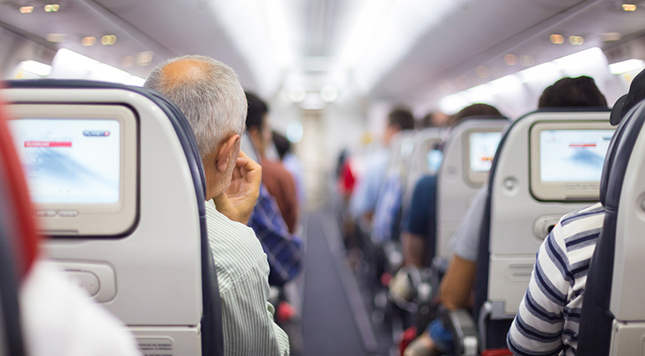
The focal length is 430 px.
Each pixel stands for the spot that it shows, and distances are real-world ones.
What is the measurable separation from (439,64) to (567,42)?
9.28 ft

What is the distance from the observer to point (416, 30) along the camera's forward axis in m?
5.03

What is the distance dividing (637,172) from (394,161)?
322cm

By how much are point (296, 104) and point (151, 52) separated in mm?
10031

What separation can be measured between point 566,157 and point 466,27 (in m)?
2.84

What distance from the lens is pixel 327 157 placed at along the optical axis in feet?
41.7

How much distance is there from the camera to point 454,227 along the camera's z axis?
264 centimetres

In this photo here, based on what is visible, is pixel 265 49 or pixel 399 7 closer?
pixel 399 7

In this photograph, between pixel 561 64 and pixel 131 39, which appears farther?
pixel 561 64

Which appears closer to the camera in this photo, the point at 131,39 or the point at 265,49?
the point at 131,39

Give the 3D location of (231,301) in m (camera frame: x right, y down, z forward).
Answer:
(-0.23, 0.32, 1.10)

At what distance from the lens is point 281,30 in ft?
22.2

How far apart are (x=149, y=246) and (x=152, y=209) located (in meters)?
0.08

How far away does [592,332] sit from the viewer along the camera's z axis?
1043 millimetres

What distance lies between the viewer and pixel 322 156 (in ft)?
42.4

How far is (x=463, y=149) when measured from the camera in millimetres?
2537

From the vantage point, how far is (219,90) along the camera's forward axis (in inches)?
46.9

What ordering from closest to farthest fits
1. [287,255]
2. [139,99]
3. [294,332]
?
1. [139,99]
2. [287,255]
3. [294,332]

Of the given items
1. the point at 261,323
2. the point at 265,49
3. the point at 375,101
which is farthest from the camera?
the point at 375,101

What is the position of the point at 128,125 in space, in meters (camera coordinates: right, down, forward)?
(-0.41, -0.11, 0.90)

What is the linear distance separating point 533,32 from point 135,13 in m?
2.88

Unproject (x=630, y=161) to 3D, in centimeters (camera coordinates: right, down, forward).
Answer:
(68, -4, 94)

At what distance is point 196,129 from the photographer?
1.20m
